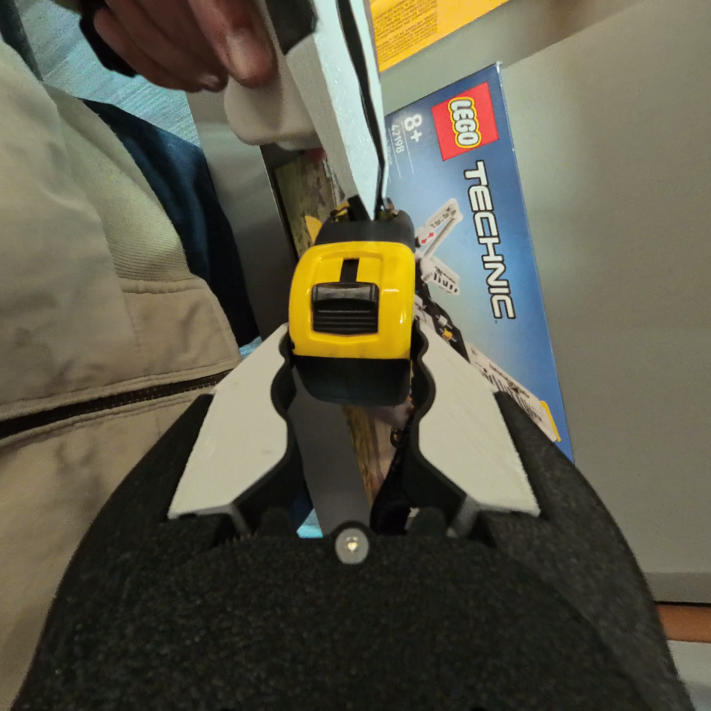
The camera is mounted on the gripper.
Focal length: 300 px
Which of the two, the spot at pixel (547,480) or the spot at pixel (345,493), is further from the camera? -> the spot at pixel (345,493)
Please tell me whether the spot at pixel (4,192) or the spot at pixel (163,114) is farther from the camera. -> the spot at pixel (163,114)
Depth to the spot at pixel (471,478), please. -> 6.6cm
